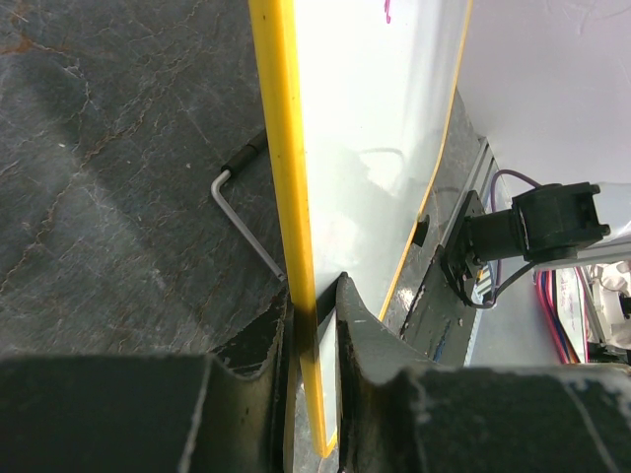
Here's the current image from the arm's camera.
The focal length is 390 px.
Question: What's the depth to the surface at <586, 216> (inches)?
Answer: 16.1 inches

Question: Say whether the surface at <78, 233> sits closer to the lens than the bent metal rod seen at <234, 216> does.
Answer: yes

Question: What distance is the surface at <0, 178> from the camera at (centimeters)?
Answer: 15.3 centimeters

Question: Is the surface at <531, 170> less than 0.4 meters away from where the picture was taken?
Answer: no

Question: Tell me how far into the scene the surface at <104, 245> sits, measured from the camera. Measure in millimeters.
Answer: 178 millimeters

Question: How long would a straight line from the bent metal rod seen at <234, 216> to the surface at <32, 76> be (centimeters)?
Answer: 11.7 centimeters

